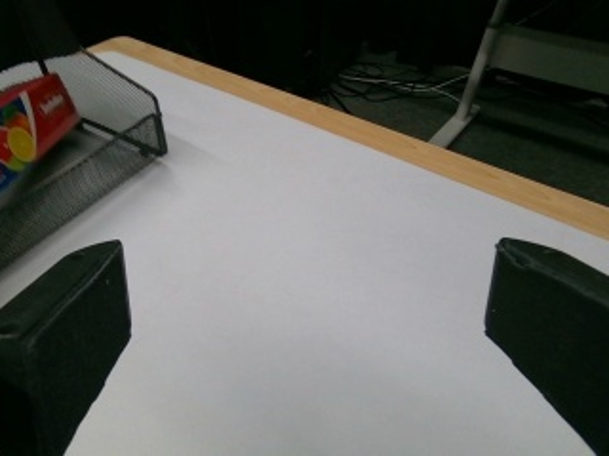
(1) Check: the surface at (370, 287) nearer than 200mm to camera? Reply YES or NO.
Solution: NO
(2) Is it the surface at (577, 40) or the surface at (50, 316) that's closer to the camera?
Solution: surface at (50, 316)
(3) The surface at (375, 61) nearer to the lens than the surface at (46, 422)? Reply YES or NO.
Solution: NO
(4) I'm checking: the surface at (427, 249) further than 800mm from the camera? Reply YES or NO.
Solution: NO
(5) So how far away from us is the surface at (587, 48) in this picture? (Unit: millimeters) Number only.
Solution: 1444
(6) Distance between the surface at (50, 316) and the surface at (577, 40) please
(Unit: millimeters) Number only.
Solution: 1828
